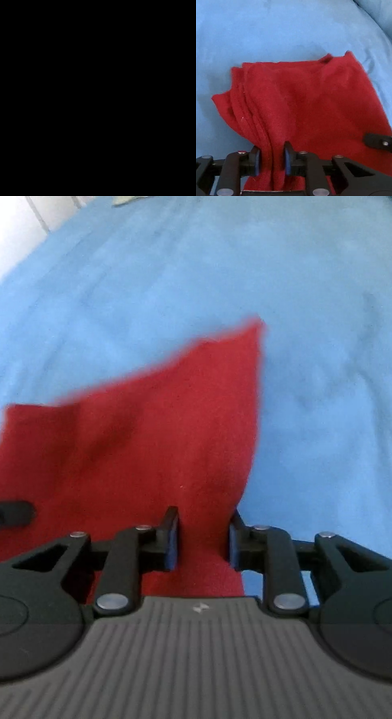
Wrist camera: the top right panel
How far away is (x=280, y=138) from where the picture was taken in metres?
0.140

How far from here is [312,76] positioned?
0.218 m

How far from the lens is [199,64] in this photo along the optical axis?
0.647 ft

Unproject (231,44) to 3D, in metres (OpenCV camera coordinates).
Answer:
(-0.099, -0.088, 0.237)

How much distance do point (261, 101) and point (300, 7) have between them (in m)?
0.364

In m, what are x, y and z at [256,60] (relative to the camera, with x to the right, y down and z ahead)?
(-0.055, -0.056, 0.235)

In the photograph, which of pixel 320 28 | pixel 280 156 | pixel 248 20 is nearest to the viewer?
pixel 280 156

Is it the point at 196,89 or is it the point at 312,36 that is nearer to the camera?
the point at 196,89

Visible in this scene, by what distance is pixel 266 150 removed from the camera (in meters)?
0.131

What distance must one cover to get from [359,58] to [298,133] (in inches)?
10.36

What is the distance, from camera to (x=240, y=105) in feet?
0.501

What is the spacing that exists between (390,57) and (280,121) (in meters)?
0.434

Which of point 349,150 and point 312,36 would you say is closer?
point 349,150

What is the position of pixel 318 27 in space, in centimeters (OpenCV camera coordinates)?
(6.2, -17.0, 36.2)

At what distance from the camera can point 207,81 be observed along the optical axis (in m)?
0.188

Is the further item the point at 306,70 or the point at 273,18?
the point at 273,18

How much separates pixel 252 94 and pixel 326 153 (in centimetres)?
10.3

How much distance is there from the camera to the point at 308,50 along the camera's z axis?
0.960 ft

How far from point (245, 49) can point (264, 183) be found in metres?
0.199

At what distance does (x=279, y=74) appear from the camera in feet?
0.647

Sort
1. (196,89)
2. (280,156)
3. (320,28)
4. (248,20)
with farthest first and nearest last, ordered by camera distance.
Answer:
1. (320,28)
2. (248,20)
3. (196,89)
4. (280,156)

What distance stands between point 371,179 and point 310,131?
0.113 meters

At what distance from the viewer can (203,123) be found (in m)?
0.159
